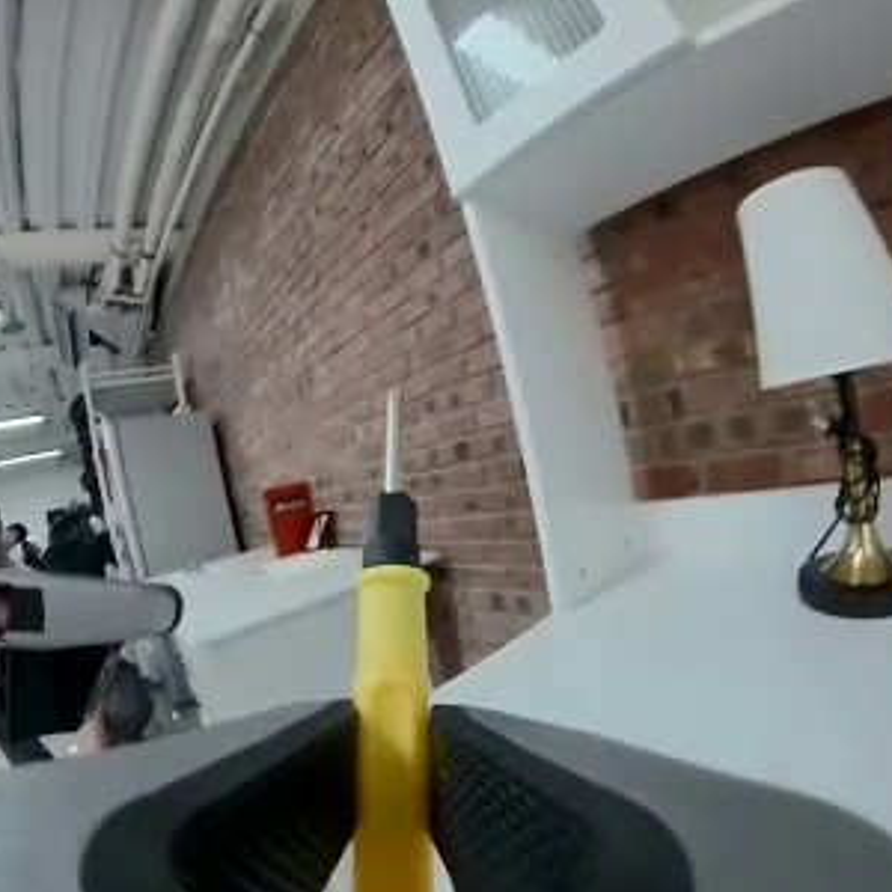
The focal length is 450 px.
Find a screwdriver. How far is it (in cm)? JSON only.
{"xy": [388, 750], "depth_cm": 10.2}
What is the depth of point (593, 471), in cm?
57.0
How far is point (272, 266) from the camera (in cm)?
155.4
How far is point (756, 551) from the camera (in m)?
0.49
